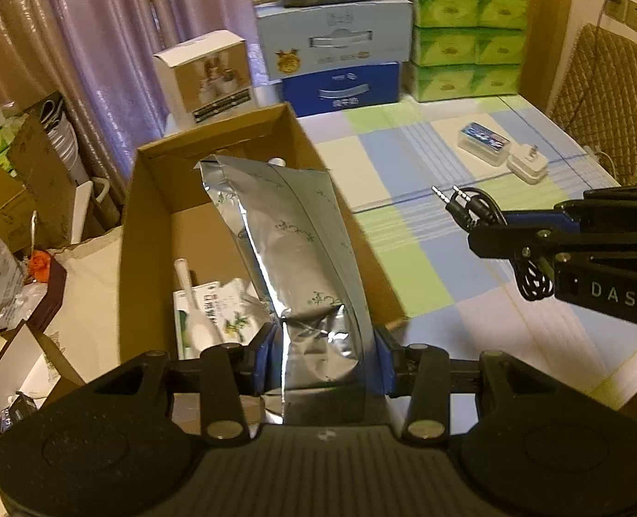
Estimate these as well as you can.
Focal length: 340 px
the silver foil bag located at x=292, y=249 distance to camera ... 11.7 cm
measured depth of the surface at x=175, y=209 ... 48.9 cm
pixel of the cardboard box ... x=154, y=212
depth of the surface at x=556, y=396 ... 6.1 cm
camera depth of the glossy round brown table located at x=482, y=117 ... not in frame
